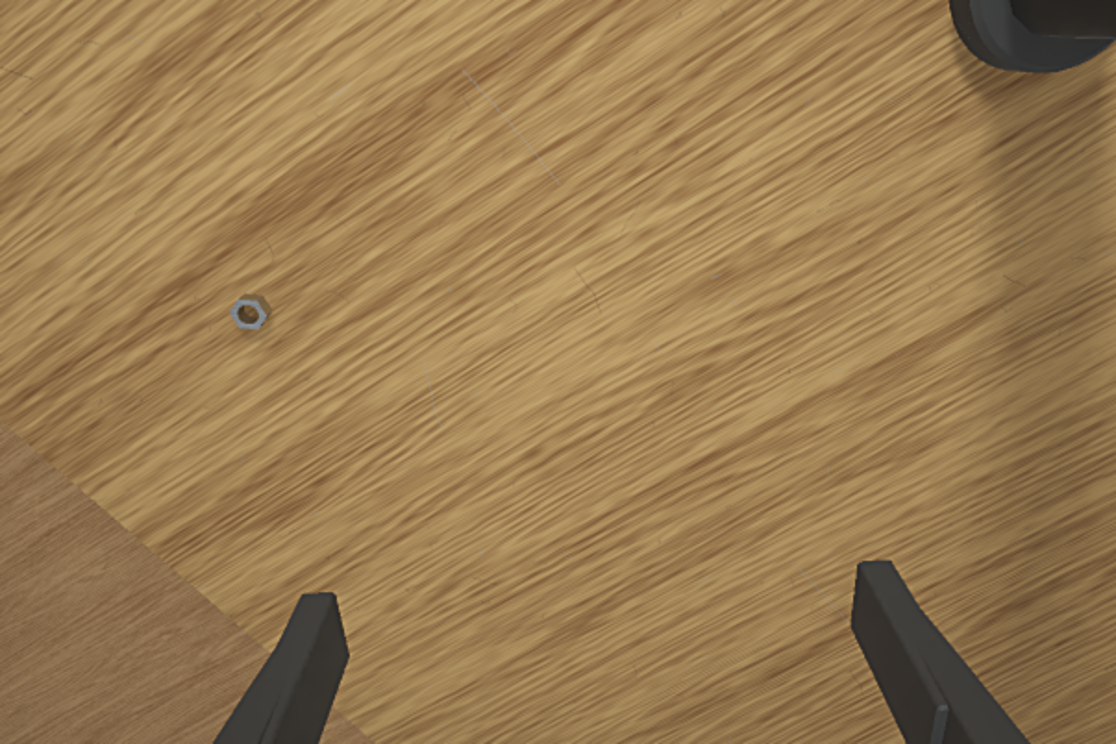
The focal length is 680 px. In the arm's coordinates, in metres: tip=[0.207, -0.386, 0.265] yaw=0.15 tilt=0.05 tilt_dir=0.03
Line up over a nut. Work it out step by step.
Nut: pixel (250, 321)
Going straight down, the gripper lands at: (561, 269)
Error right in the image ≈ -0.162 m
Error up in the image ≈ -0.016 m
Image right, in the arm's axes = (cos(yaw), sin(yaw)) = (cos(0.15), sin(0.15)) = (0.989, 0.149)
Image up, in the arm's axes = (-sin(yaw), cos(yaw)) = (-0.149, 0.989)
Move = error right × image right + error up × image up = -0.162 × (0.989, 0.149) + (-0.016) × (-0.149, 0.989) = (-0.158, -0.040) m
New position = tip + move = (0.207, -0.386) + (-0.158, -0.040) = (0.049, -0.426) m
Distance to move = √((-0.158)² + (-0.040)²) = 0.163 m
Lined up before moving (within 0.02 m)? 0.163 ≥ 0.02, so no
